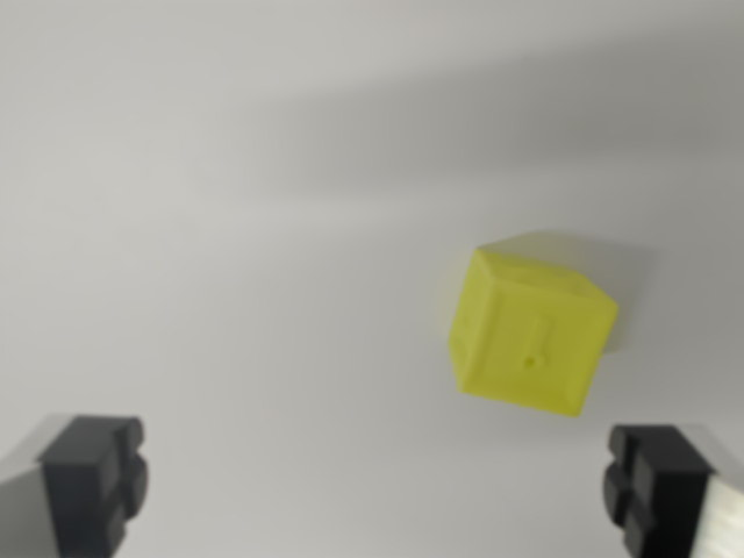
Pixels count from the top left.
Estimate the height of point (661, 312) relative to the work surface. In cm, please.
0.0 cm

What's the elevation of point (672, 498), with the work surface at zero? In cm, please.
20.5 cm

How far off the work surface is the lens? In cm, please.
28.2 cm

